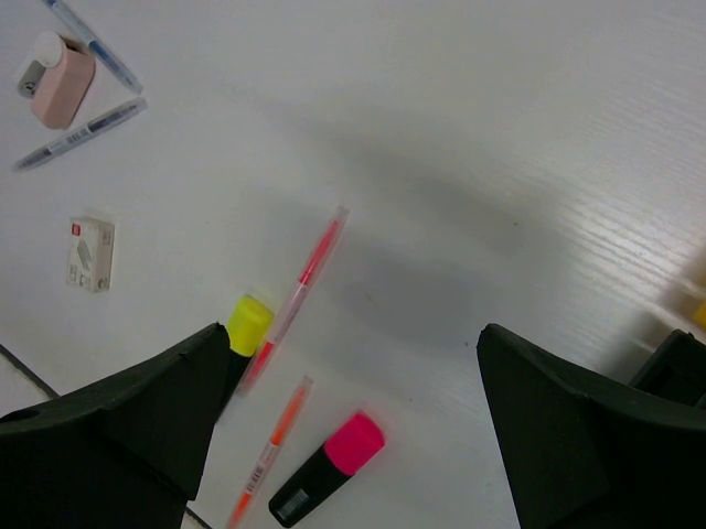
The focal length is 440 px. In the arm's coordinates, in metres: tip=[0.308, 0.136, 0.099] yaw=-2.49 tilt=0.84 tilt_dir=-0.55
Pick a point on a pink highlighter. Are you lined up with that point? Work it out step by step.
Pink highlighter: at (351, 446)
Where the gripper would land if lowered straight down: (428, 290)
Offset right in the picture ≈ -0.045 m
Offset up in the picture ≈ -0.098 m
Picture right, in the arm's axes = (cos(yaw), sin(yaw)) = (cos(-2.49), sin(-2.49)) = (-0.795, -0.606)
Picture up, in the arm's axes = (-sin(yaw), cos(yaw)) = (0.606, -0.795)
Move = offset right · picture right + offset up · picture up = -0.045 · (-0.795, -0.606) + (-0.098) · (0.606, -0.795) = (-0.024, 0.105) m
New position = tip + move = (0.308, 0.136) + (-0.024, 0.105) = (0.284, 0.241) m
Distance to move = √((-0.024)² + 0.105²) = 0.108 m
Lined up (within 0.02 m)? 0.108 ≥ 0.02, so no
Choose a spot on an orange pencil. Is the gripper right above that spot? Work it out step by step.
Orange pencil: at (295, 405)
Where the gripper would land if lowered straight down: (428, 290)
Offset right in the picture ≈ -0.091 m
Offset up in the picture ≈ -0.083 m
Picture right, in the arm's axes = (cos(yaw), sin(yaw)) = (cos(-2.49), sin(-2.49)) = (-0.795, -0.606)
Picture up, in the arm's axes = (-sin(yaw), cos(yaw)) = (0.606, -0.795)
Move = offset right · picture right + offset up · picture up = -0.091 · (-0.795, -0.606) + (-0.083) · (0.606, -0.795) = (0.022, 0.121) m
New position = tip + move = (0.308, 0.136) + (0.022, 0.121) = (0.330, 0.257) m
Distance to move = √(0.022² + 0.121²) = 0.123 m
Lined up (within 0.02 m)? 0.123 ≥ 0.02, so no
